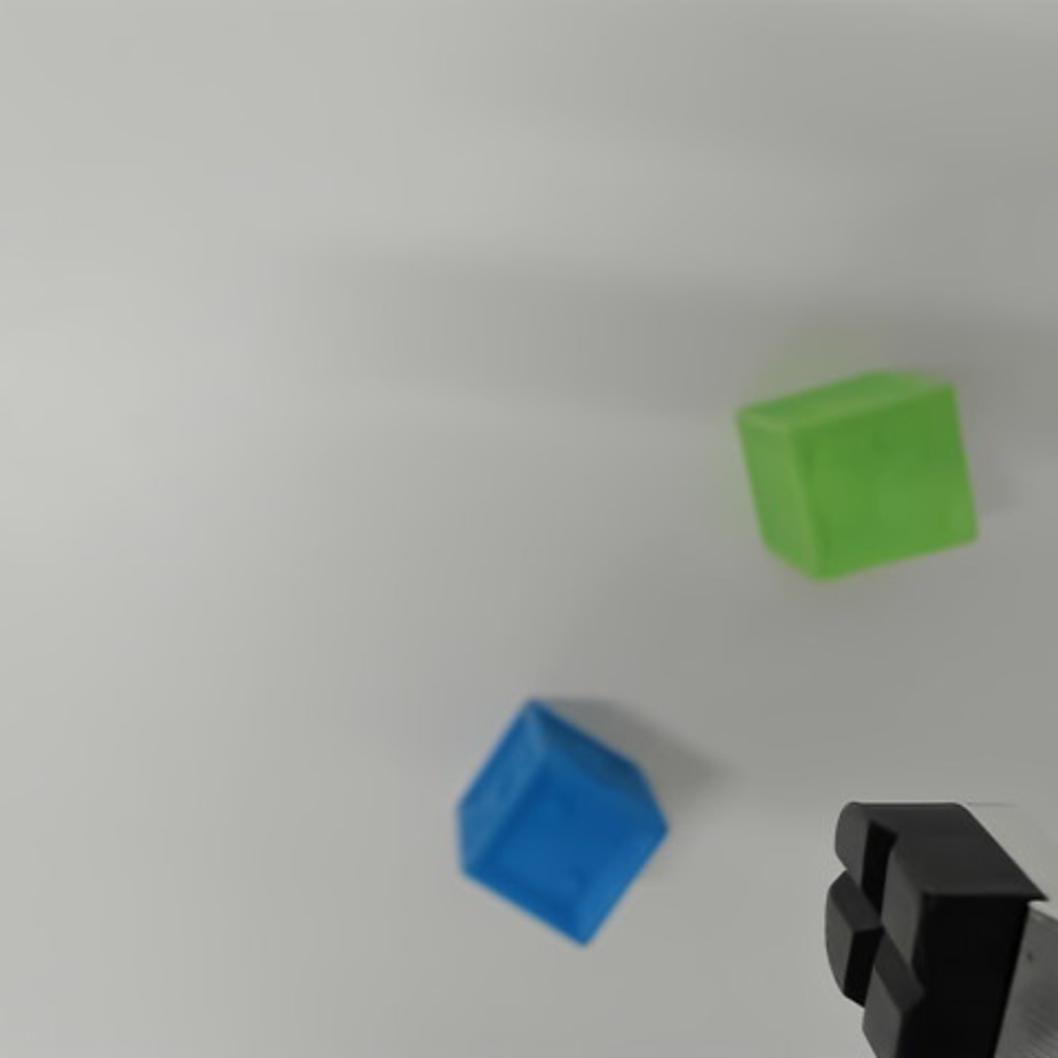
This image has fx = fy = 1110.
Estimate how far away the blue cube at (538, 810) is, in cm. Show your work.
Physical size ≈ 6.8 cm
Endpoints: (481, 773), (635, 875)
Apparent size = √((635 − 481)² + (875 − 773)²) = 185 px
Depth = focal length × physical size / apparent size = 1110 × 6.8 / 185 = 40.8 cm
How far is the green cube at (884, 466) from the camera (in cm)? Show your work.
Physical size ≈ 7.0 cm
Endpoints: (753, 499), (961, 447)
Apparent size = √((961 − 753)² + (499 − 447)²) = 214 px
Depth = focal length × physical size / apparent size = 1110 × 7.0 / 214 = 36.3 cm
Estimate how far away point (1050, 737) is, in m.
0.439
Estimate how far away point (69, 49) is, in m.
0.390
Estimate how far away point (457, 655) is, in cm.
43.2
